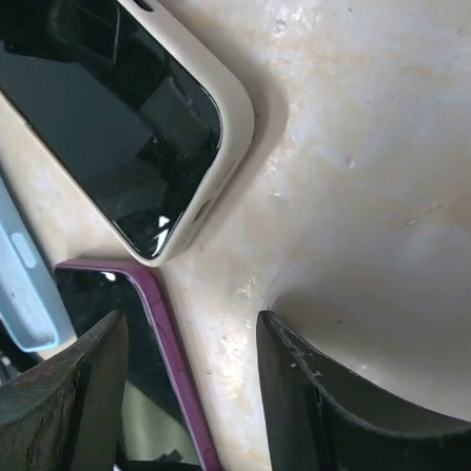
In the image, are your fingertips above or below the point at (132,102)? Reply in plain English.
The fingertips appear below the point at (132,102) in the image.
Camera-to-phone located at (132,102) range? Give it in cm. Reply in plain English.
The phone located at (132,102) is at a depth of 13.5 cm.
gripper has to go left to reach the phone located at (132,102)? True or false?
True
